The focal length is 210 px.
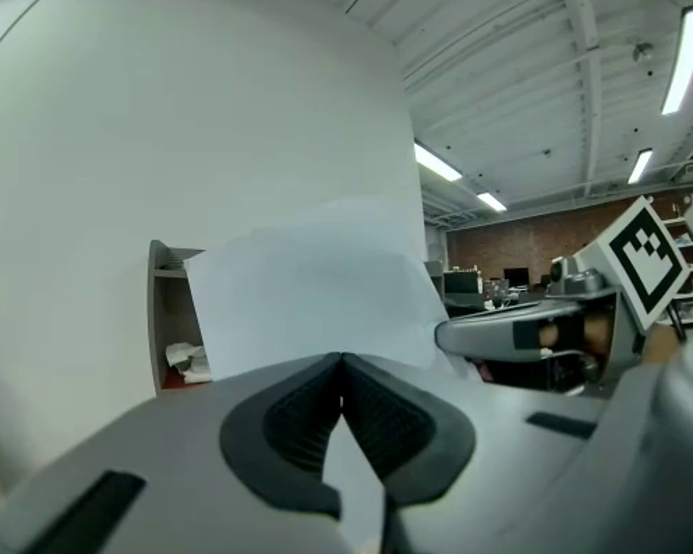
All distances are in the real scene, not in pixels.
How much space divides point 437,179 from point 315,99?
3039mm

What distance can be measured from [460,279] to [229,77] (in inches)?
118.79

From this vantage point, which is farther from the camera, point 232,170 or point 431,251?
point 431,251

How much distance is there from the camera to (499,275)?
4347 millimetres

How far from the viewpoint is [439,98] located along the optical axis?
1482 mm

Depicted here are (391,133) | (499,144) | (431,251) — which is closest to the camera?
(391,133)

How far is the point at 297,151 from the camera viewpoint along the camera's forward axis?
58.0 cm

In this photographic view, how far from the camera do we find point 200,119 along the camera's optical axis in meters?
0.41

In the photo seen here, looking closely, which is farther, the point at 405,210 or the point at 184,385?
the point at 405,210

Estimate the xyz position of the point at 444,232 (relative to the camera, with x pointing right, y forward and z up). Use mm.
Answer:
(2424, 4859, 1071)

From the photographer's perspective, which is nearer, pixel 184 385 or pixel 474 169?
pixel 184 385

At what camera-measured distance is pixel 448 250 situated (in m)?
5.11

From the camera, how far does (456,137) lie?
204.3 cm

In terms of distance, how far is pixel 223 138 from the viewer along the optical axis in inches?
17.69

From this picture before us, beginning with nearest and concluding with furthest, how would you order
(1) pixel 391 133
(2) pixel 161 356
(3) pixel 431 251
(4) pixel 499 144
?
(2) pixel 161 356, (1) pixel 391 133, (4) pixel 499 144, (3) pixel 431 251

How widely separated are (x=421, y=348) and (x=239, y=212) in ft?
1.70

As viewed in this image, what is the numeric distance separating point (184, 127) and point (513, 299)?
3309 mm

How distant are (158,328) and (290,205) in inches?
17.50

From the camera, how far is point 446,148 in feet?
7.53

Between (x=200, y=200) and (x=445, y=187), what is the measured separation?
3823 mm

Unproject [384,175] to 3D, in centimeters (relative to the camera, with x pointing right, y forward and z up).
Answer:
(15.9, 80.5, 42.2)

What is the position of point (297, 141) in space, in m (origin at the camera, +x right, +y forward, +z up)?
(-0.156, 0.579, 0.431)

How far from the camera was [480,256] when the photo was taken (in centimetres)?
462.4
